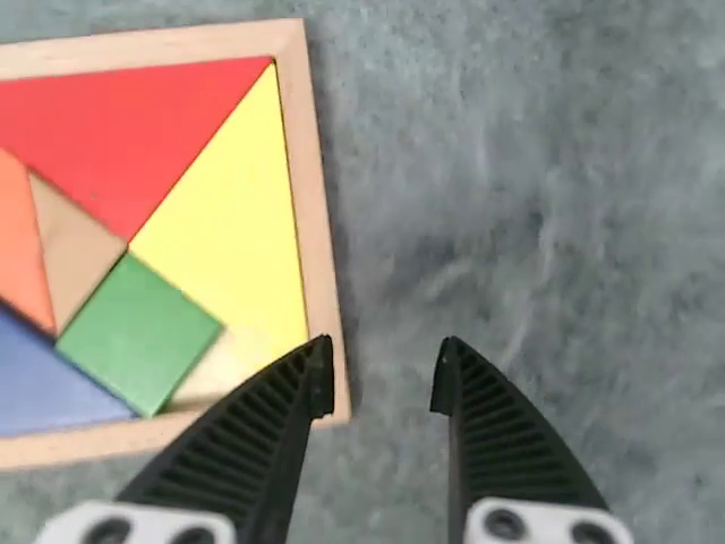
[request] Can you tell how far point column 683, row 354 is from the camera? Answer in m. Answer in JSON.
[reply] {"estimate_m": 0.174}
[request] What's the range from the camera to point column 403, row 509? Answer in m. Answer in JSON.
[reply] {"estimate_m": 0.169}
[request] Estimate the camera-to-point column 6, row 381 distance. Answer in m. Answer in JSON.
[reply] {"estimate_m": 0.151}
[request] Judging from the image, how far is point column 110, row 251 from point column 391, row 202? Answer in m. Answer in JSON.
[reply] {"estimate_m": 0.086}
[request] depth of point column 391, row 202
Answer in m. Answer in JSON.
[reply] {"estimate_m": 0.165}
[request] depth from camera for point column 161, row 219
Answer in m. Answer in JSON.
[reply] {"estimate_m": 0.151}
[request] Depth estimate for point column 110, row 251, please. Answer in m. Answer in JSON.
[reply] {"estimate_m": 0.151}
